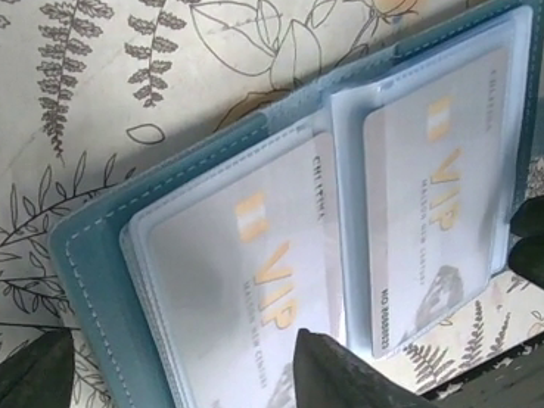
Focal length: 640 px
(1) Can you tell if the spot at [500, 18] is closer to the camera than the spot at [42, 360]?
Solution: No
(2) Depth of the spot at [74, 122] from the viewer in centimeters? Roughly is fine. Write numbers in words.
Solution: Thirteen centimetres
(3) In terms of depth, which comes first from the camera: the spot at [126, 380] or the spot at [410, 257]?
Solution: The spot at [126, 380]
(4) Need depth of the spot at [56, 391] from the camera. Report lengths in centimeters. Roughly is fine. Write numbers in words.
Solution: Twelve centimetres
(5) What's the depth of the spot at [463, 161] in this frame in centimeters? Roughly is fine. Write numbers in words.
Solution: Nineteen centimetres
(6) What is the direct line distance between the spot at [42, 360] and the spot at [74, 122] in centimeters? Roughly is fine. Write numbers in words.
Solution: Five centimetres
